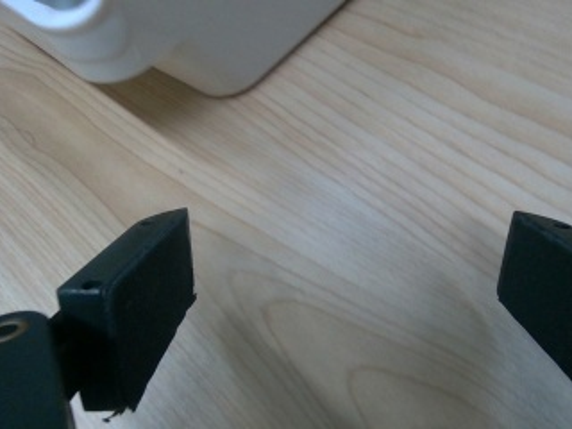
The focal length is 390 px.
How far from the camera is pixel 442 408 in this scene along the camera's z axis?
0.095 metres

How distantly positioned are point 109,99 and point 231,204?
77 mm

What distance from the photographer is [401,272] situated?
0.114 m

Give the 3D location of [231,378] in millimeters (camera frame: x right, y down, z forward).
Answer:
(-14, 44, 105)

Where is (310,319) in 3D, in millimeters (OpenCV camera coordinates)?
(7, 30, 110)

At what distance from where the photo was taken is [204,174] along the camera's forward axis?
14.0 cm

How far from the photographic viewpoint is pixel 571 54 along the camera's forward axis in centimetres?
15.2

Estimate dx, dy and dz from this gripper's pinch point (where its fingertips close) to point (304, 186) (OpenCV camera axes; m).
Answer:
(-0.008, -0.016, 0.021)

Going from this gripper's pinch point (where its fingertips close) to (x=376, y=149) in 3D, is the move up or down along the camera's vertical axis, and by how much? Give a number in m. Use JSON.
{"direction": "up", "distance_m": 0.030}

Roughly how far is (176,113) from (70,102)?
0.155 ft

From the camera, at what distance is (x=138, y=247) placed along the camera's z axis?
0.227ft

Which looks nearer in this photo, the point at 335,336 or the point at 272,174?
the point at 335,336

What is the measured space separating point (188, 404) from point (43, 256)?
7.0 cm

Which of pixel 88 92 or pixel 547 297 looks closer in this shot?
pixel 547 297

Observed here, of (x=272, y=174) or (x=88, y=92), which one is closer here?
(x=272, y=174)

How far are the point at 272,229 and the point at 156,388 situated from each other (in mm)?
56

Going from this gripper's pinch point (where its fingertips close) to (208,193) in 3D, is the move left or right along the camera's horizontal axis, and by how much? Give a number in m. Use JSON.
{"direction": "left", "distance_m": 0.041}

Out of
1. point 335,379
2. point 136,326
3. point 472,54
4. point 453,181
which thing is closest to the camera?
point 136,326

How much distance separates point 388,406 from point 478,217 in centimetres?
6.4

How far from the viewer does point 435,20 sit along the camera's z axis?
0.170 m

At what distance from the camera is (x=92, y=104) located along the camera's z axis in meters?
0.164

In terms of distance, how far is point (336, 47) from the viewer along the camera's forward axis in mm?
167

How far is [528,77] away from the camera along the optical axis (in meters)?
0.148

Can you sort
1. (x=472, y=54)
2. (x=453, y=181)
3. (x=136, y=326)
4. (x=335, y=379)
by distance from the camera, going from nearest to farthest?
(x=136, y=326), (x=335, y=379), (x=453, y=181), (x=472, y=54)

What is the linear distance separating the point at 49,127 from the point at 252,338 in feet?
0.396

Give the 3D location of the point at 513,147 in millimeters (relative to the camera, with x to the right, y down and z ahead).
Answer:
(80, -24, 132)

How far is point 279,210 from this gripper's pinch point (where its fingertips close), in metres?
0.026
